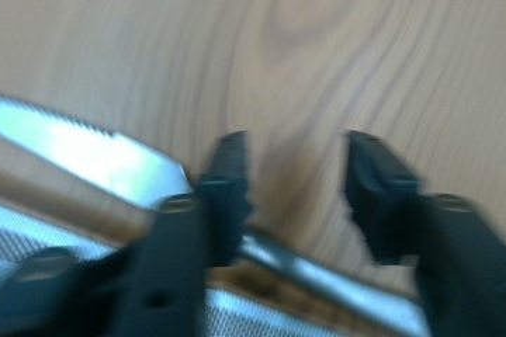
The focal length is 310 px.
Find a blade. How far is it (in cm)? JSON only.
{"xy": [110, 160], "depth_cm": 11.9}
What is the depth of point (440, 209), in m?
0.072
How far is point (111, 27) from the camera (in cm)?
12.0
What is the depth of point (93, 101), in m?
0.119
